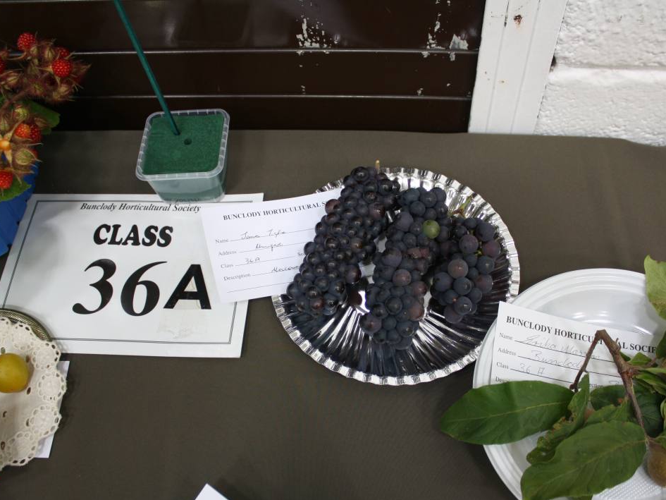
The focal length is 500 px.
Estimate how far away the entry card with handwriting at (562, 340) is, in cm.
54.4
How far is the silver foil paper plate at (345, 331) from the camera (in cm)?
59.3
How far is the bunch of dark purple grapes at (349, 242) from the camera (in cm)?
55.6
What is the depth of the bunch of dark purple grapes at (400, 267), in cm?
53.9
